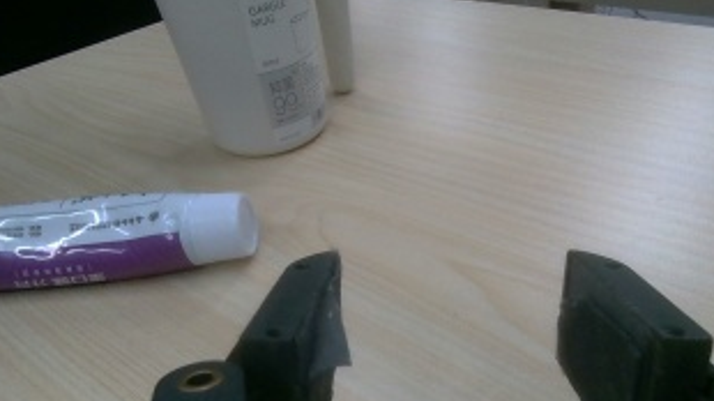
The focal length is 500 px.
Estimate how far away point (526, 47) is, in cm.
36.7
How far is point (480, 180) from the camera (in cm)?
24.2
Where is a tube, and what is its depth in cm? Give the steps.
Pixel: (81, 243)
Edge pixels: (83, 200), (92, 282)
Span in the image = sqrt((92 - 83)^2 + (282 - 200)^2) = 82 px
True span ≈ 3.4 cm
Distance from the camera = focal length * true span / span in the image = 500 * 3.4 / 82 = 20.7 cm
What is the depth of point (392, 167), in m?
0.26
